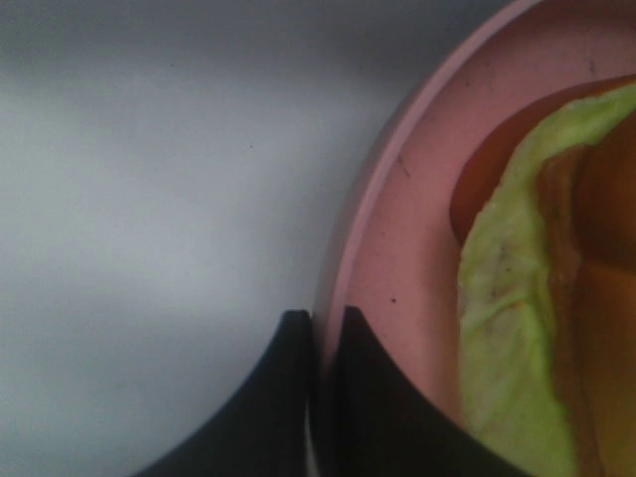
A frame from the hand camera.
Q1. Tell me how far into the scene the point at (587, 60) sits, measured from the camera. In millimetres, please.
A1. 150 millimetres

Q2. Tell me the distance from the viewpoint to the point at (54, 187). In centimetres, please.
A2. 19.5 centimetres

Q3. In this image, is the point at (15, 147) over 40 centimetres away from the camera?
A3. nope

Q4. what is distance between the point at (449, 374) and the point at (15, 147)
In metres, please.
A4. 0.174 metres

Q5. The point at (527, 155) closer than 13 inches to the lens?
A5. yep

